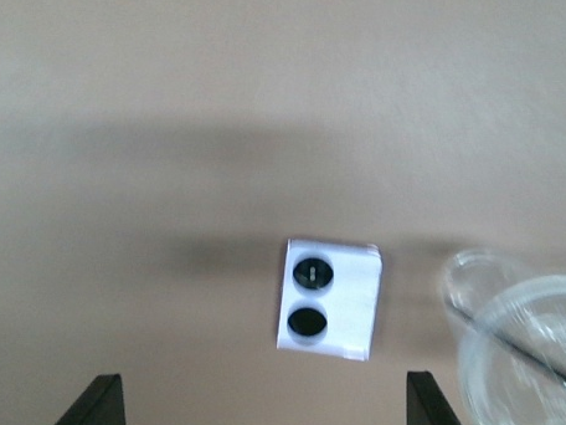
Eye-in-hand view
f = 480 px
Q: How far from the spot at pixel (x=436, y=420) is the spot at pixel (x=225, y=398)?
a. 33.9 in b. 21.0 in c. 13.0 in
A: c
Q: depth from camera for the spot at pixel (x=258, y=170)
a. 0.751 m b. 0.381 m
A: b
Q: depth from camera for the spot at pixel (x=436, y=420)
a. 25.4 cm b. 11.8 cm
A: b
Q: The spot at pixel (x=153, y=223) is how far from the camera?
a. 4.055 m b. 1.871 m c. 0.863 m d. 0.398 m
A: d
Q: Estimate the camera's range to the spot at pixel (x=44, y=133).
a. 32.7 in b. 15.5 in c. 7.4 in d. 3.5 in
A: b
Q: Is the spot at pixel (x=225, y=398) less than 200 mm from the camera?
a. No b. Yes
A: a
